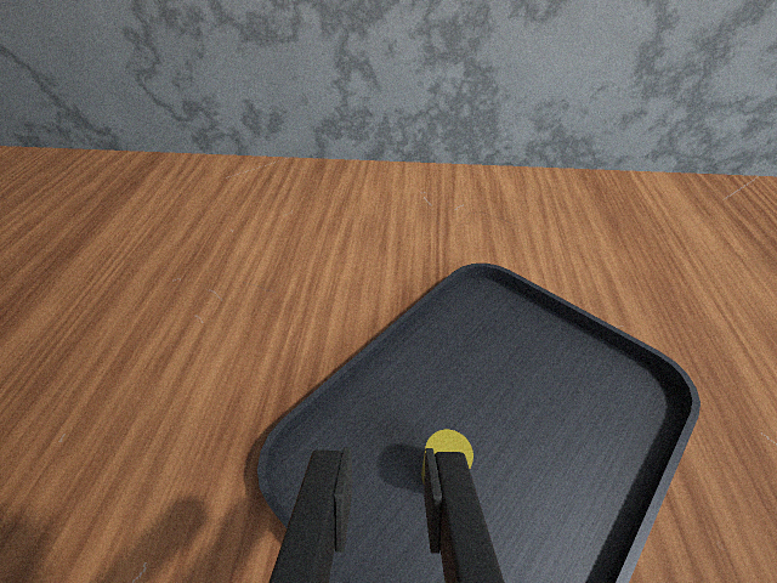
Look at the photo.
How much do I need to move up or down, in my own frame, to center the gripper on pixel (x=157, y=539)?

2.5 inches down

Give me the in-plane correction for aiming the gripper at pixel (x=372, y=41).

0.8 inches to the left and 8.9 inches up

Is the fingertip distance to the tray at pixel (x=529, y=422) shorter than 10 inches? Write 1 for yes and 0 for no.

1

Along the gripper's forward direction, how far do the fingertips have left to pixel (x=240, y=528)?

2.1 inches

Lining up with pixel (x=240, y=528) — what's the left/right and up/down move for the gripper?

2.2 inches to the left and 2.4 inches down

